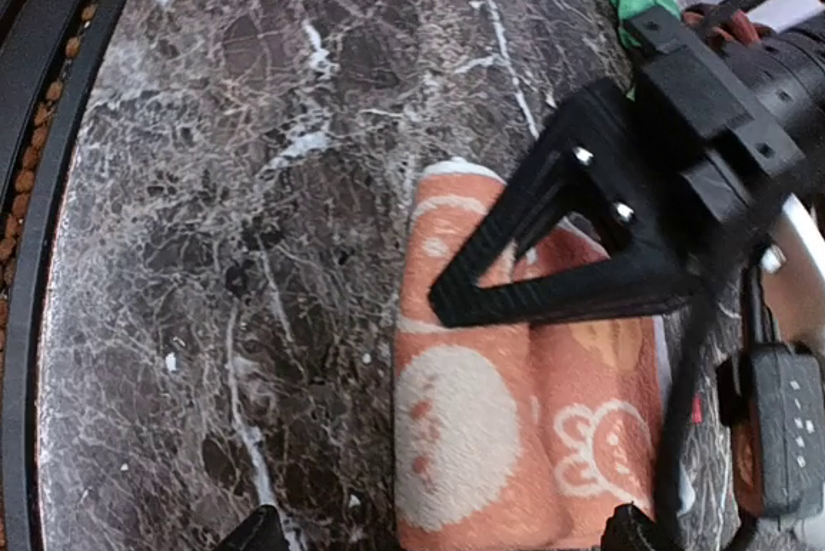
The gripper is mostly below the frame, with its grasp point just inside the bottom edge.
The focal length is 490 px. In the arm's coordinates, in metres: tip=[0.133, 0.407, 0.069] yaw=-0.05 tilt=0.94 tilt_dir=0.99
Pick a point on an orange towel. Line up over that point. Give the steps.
Orange towel: pixel (486, 471)
Where the gripper would land: (336, 503)
Error right in the picture: about 0.023 m
Error up in the picture: about 0.012 m
Picture right, in the arm's axes = (cos(yaw), sin(yaw)) = (cos(-0.05), sin(-0.05)) = (0.999, -0.050)
Picture up, in the arm's axes = (-sin(yaw), cos(yaw)) = (0.050, 0.999)
Move = error right * picture right + error up * picture up = 0.023 * (0.999, -0.050) + 0.012 * (0.050, 0.999) = (0.024, 0.011) m
New position = tip + move = (0.133, 0.407) + (0.024, 0.011) = (0.157, 0.418) m
Length of the move = sqrt(0.024^2 + 0.011^2) = 0.026 m
Lined up already (within 0.02 m)? 0.026 >= 0.02, so no
